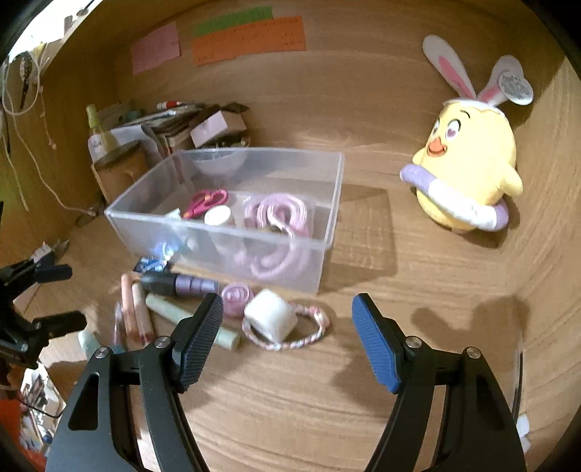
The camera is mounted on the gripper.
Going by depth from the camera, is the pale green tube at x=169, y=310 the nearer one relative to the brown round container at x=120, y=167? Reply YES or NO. YES
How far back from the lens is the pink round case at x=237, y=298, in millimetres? 192 millimetres
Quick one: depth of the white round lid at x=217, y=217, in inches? 8.4 inches
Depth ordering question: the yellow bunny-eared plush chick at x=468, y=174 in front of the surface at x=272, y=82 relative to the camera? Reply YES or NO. YES
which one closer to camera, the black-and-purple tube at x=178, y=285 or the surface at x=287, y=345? The surface at x=287, y=345
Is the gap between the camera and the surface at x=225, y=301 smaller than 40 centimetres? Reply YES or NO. YES
